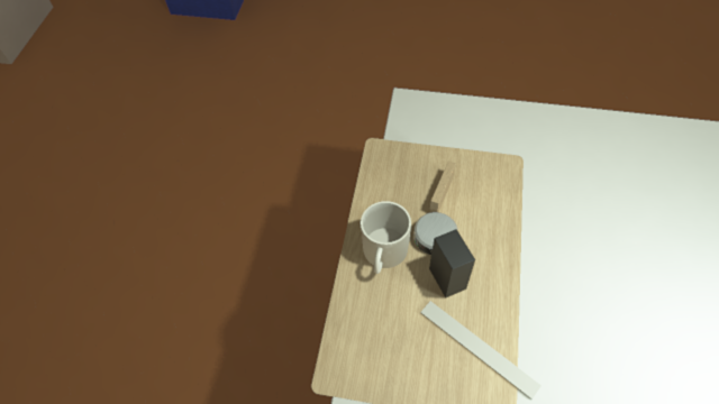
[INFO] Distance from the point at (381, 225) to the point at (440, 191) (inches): 5.4
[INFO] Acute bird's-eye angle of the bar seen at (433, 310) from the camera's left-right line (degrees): 41
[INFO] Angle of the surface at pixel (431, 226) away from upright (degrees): 90
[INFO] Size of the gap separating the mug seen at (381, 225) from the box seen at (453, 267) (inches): 1.9
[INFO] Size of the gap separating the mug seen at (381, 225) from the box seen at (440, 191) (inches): 2.9
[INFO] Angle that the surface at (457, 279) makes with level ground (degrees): 90
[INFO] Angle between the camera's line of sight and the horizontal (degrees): 57
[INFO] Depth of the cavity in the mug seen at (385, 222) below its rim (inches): 3.6
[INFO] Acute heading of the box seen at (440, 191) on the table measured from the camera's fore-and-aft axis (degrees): 27
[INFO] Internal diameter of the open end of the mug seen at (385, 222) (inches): 3.4
